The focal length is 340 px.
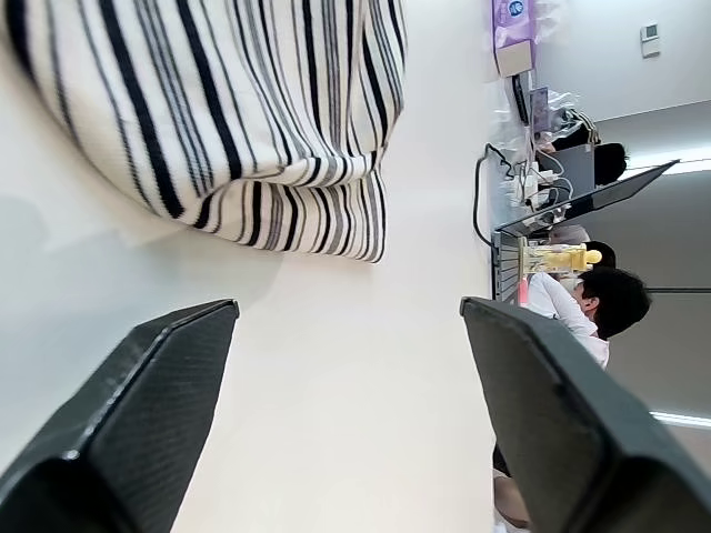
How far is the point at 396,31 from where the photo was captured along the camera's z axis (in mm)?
190

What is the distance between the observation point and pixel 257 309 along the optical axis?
0.139 metres

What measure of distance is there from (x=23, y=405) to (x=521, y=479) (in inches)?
4.53

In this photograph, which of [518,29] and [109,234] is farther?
[518,29]

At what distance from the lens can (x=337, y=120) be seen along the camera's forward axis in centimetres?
16.1

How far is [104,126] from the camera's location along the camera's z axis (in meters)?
0.083

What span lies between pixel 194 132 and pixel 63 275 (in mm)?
51

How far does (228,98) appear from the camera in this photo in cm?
10.4

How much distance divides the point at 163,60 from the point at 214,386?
3.48 inches

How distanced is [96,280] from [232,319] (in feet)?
0.122

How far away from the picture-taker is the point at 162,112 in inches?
3.57

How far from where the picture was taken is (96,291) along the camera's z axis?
9.1cm

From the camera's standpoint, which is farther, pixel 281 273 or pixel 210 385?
pixel 281 273

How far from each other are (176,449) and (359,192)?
14.9 cm

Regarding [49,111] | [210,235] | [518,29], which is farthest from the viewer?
[518,29]

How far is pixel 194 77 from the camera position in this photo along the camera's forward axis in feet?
0.317

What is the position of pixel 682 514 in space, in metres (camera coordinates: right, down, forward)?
(0.042, 0.029, 0.041)

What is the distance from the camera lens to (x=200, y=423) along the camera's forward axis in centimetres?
7.9

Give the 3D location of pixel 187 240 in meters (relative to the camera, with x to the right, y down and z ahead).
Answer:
(-0.054, -0.015, 0.110)

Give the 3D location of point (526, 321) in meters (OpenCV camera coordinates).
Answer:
(0.037, 0.007, 0.072)

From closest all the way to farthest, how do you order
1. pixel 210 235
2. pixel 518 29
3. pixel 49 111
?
pixel 49 111 < pixel 210 235 < pixel 518 29

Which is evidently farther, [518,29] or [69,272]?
[518,29]
